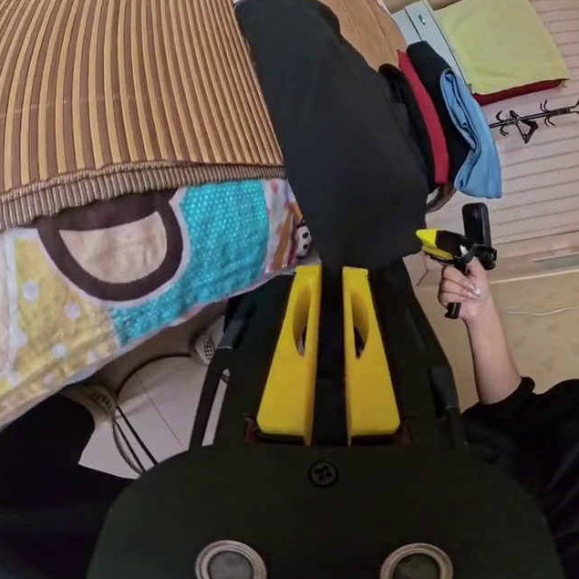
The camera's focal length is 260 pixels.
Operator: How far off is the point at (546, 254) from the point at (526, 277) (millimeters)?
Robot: Roughly 935 mm.
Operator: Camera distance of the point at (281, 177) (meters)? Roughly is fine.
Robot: Maybe 0.22 m.
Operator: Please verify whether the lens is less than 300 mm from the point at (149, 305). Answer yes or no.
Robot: Yes
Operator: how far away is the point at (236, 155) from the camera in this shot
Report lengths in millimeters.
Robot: It's roughly 180 mm from the lens.
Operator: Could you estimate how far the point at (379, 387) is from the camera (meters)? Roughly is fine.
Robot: That's 0.07 m.
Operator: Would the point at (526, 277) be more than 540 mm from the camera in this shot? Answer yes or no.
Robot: Yes
